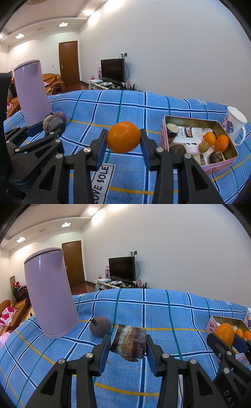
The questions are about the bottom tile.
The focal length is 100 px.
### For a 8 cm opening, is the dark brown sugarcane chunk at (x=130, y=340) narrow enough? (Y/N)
Y

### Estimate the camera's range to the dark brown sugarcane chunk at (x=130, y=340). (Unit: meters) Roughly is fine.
0.10 m

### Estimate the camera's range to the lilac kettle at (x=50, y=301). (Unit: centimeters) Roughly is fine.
17 cm

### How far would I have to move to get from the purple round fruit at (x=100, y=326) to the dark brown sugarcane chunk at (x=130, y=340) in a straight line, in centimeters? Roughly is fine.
12 cm

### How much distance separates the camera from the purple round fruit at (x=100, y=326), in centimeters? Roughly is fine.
20 cm

